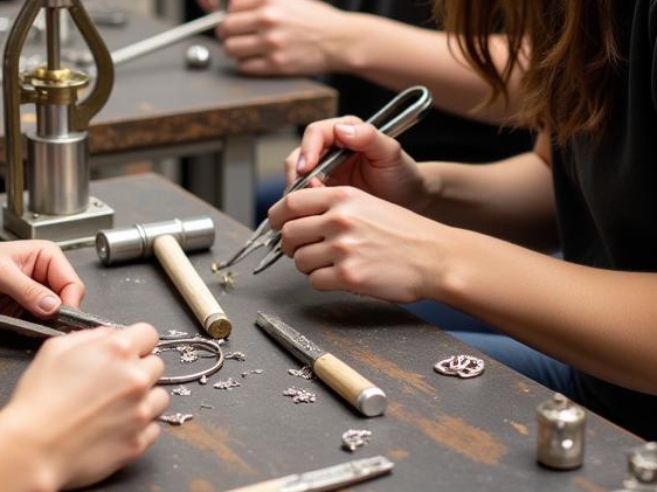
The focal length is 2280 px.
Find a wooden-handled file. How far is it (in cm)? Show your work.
Location: (326, 367)
Opposite edges: (257, 314), (384, 410)
Apparent size = √((384 - 257)² + (410 - 314)²) = 159 px
True size ≈ 9.3 cm
Distance from the camera = focal length · true size / apparent size = 2280 · 9.3 / 159 = 133.4 cm
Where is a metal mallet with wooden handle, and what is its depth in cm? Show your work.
Location: (171, 262)
Opposite edges: (109, 228), (232, 324)
Apparent size = √((232 - 109)² + (324 - 228)²) = 156 px
True size ≈ 10.4 cm
Distance from the camera = focal length · true size / apparent size = 2280 · 10.4 / 156 = 152.0 cm
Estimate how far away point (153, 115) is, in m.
1.89
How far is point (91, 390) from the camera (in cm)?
123.2
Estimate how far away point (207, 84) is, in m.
1.99
